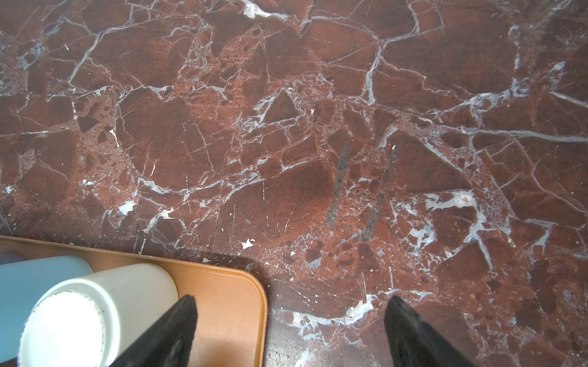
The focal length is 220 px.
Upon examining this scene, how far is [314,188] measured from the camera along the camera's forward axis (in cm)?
24.9

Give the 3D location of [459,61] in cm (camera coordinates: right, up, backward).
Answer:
(19.6, 13.6, -26.4)

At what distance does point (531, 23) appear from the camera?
0.266 meters

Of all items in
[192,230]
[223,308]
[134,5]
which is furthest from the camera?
[134,5]

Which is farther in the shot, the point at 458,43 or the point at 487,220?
the point at 458,43

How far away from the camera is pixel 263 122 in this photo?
267 millimetres

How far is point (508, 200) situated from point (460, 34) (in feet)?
0.626

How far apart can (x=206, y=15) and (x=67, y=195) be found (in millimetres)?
291

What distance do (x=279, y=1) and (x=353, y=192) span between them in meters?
0.264

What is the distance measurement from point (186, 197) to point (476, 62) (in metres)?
0.376

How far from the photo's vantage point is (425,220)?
0.773 ft

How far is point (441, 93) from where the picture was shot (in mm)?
259

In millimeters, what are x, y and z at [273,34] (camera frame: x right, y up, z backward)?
(-28, 186, -288)

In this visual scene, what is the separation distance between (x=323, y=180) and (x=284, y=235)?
72 millimetres

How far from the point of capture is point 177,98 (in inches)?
11.08

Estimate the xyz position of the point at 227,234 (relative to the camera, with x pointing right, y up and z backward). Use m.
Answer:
(-0.077, -0.055, -0.246)

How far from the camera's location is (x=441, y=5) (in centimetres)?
27.9

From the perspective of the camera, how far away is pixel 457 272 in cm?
22.5

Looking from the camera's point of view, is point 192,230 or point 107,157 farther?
point 107,157

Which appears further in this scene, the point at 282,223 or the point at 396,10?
the point at 396,10

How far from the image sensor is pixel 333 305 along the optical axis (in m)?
0.227

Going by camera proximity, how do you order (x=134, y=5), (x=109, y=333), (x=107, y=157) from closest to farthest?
(x=109, y=333) → (x=107, y=157) → (x=134, y=5)

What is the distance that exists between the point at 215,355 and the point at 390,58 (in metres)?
0.372
